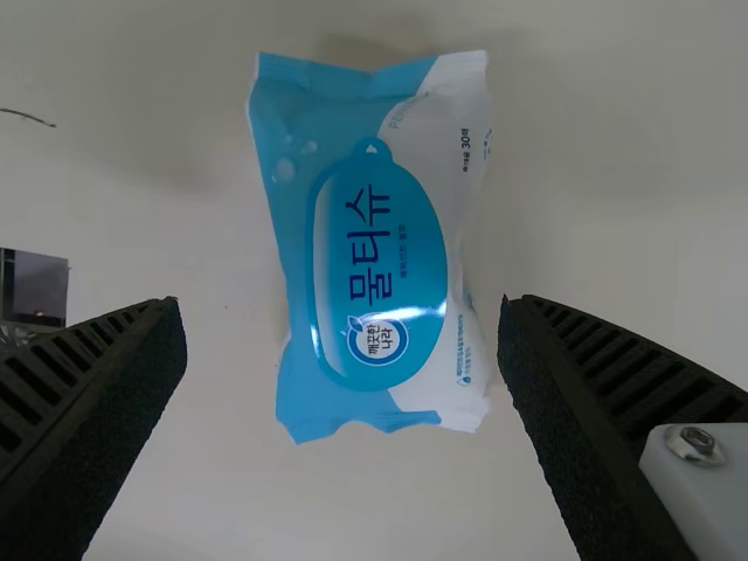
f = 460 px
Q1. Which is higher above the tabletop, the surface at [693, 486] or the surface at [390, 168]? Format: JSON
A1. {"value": "surface at [693, 486]"}

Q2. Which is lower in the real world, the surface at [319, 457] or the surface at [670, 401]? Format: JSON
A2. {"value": "surface at [319, 457]"}

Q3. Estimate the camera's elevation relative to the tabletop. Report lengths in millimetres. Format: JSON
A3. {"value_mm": 203}

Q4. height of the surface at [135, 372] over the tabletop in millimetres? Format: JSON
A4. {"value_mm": 116}

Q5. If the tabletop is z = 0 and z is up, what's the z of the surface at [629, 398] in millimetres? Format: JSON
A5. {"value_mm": 135}

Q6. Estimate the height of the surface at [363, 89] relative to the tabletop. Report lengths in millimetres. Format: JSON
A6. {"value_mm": 26}

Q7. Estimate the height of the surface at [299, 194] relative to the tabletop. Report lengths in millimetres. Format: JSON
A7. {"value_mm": 54}

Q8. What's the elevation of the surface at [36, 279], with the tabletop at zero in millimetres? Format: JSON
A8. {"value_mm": 0}

